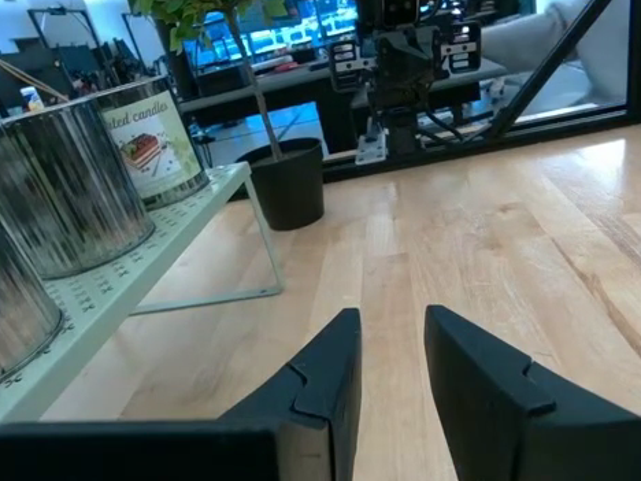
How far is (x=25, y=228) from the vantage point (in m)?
0.255

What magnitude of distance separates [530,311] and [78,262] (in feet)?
1.033

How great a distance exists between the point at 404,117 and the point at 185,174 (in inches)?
17.29

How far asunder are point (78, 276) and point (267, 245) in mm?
213

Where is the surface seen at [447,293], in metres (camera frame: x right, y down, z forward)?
(0.112, 0.047, 0.385)

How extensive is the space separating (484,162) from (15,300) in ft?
2.009

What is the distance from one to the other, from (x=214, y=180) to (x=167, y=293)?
200 millimetres

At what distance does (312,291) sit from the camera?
0.448 m

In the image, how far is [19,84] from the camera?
3.837m

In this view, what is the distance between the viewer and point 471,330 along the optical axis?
0.287 ft

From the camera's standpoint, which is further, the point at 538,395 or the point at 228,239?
the point at 228,239

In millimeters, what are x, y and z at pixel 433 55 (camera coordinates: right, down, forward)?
(138, -225, 531)

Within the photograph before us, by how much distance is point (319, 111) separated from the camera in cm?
105.9

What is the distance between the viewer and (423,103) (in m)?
0.674

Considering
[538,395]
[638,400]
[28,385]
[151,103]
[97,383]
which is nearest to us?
[538,395]

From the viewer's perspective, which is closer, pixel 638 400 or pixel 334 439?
pixel 334 439

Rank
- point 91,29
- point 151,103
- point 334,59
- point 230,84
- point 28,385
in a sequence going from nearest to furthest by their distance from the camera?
point 28,385, point 151,103, point 334,59, point 230,84, point 91,29

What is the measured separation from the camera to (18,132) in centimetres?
23.4

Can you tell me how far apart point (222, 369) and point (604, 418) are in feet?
1.141

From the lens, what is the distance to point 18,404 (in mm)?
162

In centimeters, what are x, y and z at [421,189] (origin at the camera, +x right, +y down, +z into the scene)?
(14.2, -7.1, 61.5)

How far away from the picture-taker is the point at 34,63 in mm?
4050

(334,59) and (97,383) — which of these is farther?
(334,59)
